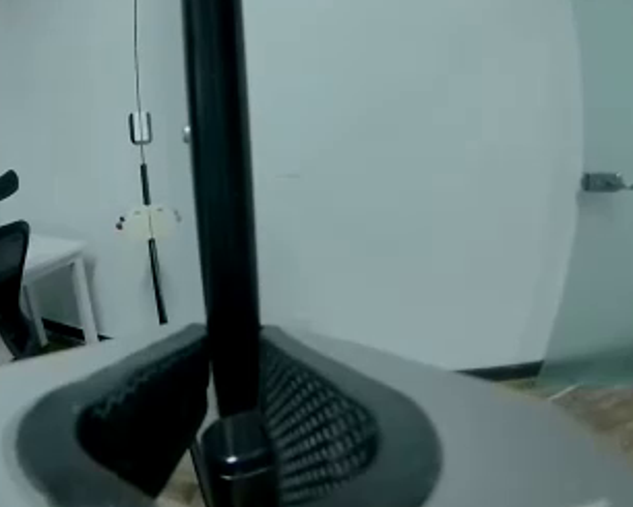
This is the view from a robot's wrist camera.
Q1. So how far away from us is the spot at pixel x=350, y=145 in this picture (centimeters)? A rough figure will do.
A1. about 117 cm

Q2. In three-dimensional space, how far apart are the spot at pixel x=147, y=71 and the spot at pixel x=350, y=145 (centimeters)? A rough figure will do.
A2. about 92 cm

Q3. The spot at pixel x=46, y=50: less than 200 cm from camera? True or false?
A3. true

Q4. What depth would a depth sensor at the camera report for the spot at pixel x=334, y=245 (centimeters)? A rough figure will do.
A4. about 132 cm

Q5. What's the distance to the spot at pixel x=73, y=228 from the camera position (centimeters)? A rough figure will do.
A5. about 133 cm

